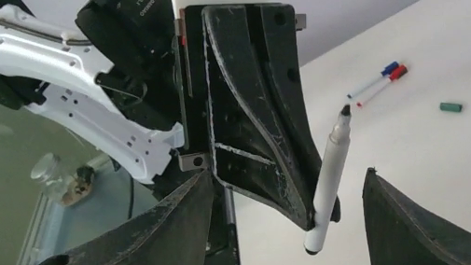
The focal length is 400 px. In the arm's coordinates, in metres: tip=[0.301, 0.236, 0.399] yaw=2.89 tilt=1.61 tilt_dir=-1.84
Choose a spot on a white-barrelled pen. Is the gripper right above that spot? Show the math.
White-barrelled pen: pixel (337, 147)
Spot straight below the gripper: below the image
Gap right in the image: about 0.017 m
Gap up in the image: about 0.017 m
Image right, in the arm's axes = (cos(yaw), sin(yaw)) = (cos(2.89), sin(2.89)) = (-0.969, 0.249)
Image up, in the arm's axes = (-sin(yaw), cos(yaw)) = (-0.249, -0.969)
Move = gap right * image right + gap up * image up = 0.017 * (-0.969, 0.249) + 0.017 * (-0.249, -0.969) = (-0.021, -0.012) m
Target = tip + move = (0.301, 0.236) + (-0.021, -0.012) = (0.280, 0.224) m
Length of the move = sqrt((-0.021)^2 + (-0.012)^2) = 0.024 m
Lined up (within 0.02 m)? 0.024 >= 0.02, so no
